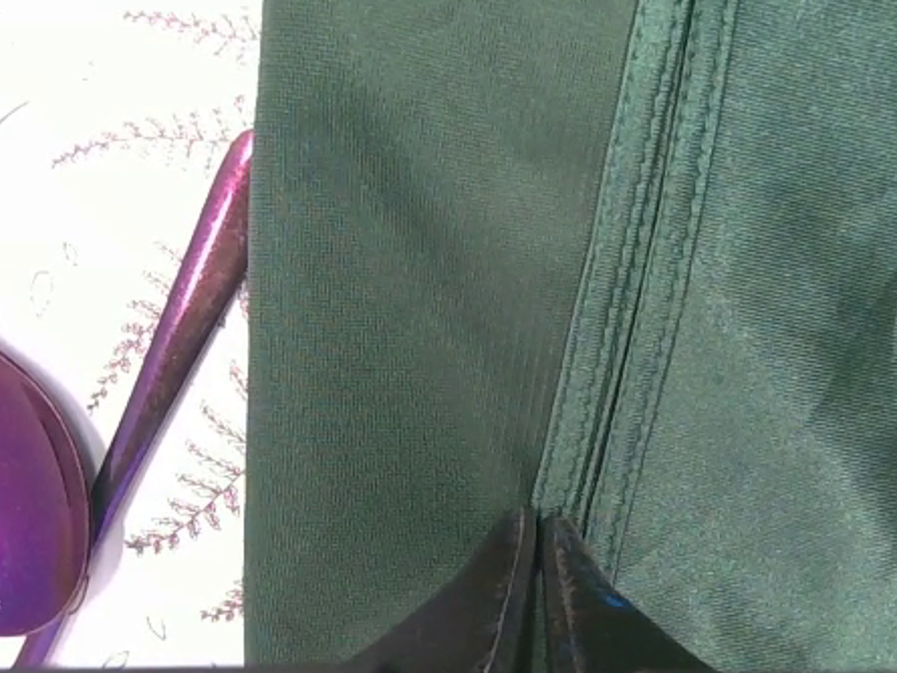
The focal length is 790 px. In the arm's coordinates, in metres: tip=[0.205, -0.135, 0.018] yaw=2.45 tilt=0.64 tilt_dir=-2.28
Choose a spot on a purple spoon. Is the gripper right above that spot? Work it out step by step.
Purple spoon: pixel (5, 524)
Going straight down, the gripper lands at: (539, 531)
Gap right in the image ≈ -0.093 m
Gap up in the image ≈ 0.005 m
Image right, in the arm's axes = (cos(yaw), sin(yaw)) = (cos(2.45), sin(2.45)) = (-0.770, 0.638)
Image up, in the arm's axes = (-sin(yaw), cos(yaw)) = (-0.638, -0.770)
Move = gap right · image right + gap up · image up = -0.093 · (-0.770, 0.638) + 0.005 · (-0.638, -0.770) = (0.068, -0.063) m
New position = tip + move = (0.205, -0.135) + (0.068, -0.063) = (0.273, -0.198) m
Length of the move = √(0.068² + (-0.063)²) = 0.093 m
Lined up (within 0.02 m)? 0.093 ≥ 0.02, so no
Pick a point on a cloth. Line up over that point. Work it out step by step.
Cloth: pixel (779, 262)
Going straight down, the gripper lands at: (539, 531)
Gap right in the image ≈ 0.042 m
Gap up in the image ≈ 0.049 m
Image right, in the arm's axes = (cos(yaw), sin(yaw)) = (cos(2.45), sin(2.45)) = (-0.770, 0.638)
Image up, in the arm's axes = (-sin(yaw), cos(yaw)) = (-0.638, -0.770)
Move = gap right · image right + gap up · image up = 0.042 · (-0.770, 0.638) + 0.049 · (-0.638, -0.770) = (-0.064, -0.011) m
New position = tip + move = (0.205, -0.135) + (-0.064, -0.011) = (0.141, -0.146) m
Length of the move = √((-0.064)² + (-0.011)²) = 0.065 m
Lined up to begin with (within 0.02 m)? 0.065 ≥ 0.02, so no
